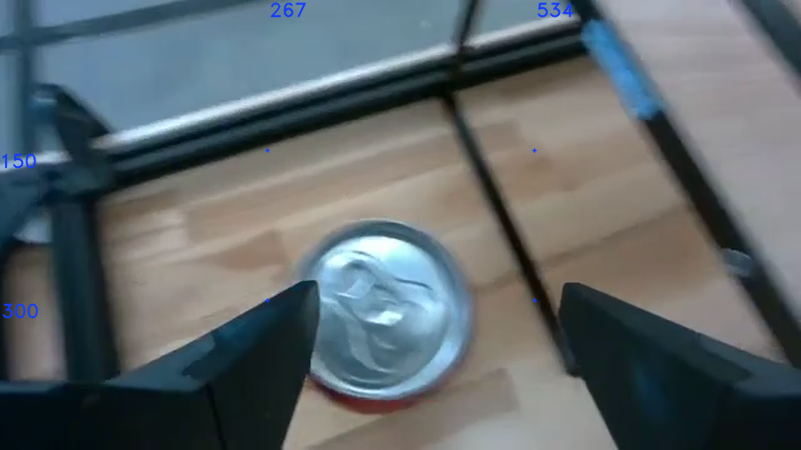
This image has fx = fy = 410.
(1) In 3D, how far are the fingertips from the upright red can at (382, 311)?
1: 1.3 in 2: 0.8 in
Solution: 2
